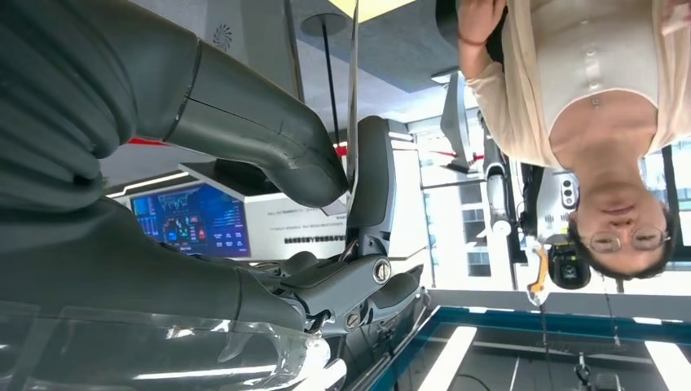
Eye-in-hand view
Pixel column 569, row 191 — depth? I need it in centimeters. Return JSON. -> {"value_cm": 164.4}
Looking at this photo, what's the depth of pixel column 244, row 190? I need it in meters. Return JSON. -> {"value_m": 1.002}
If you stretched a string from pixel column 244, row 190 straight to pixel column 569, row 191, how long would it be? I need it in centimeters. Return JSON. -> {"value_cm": 149.0}
